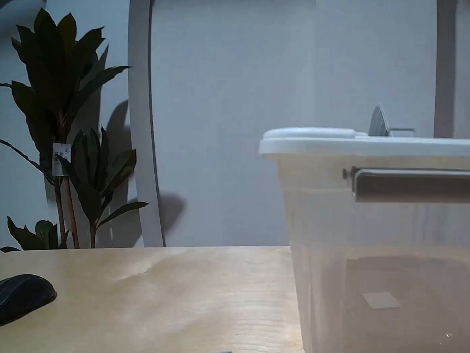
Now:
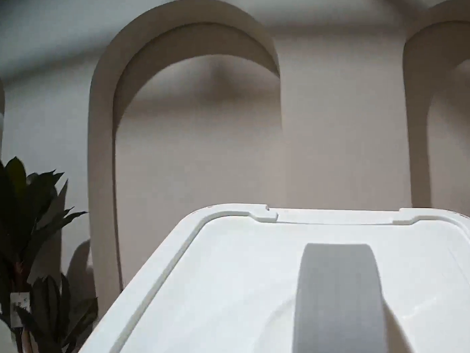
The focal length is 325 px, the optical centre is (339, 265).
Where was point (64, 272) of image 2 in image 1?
[104, 127]
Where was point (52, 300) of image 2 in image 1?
[92, 151]
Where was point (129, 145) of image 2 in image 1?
[165, 19]
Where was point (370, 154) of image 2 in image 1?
[399, 27]
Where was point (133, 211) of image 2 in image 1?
[167, 80]
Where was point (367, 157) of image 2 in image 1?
[396, 30]
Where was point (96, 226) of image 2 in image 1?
[134, 89]
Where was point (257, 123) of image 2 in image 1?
out of view
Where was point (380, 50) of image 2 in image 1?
out of view
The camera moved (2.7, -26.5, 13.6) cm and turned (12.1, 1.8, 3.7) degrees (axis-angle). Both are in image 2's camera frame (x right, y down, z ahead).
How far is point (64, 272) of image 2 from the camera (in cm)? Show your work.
Same point in image 1: (104, 127)
Lens distortion: too large to triangulate
Estimated depth ~ 119.8 cm
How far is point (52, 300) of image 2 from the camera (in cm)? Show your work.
Same point in image 1: (92, 151)
Lens distortion: too large to triangulate
Estimated depth ~ 109.1 cm
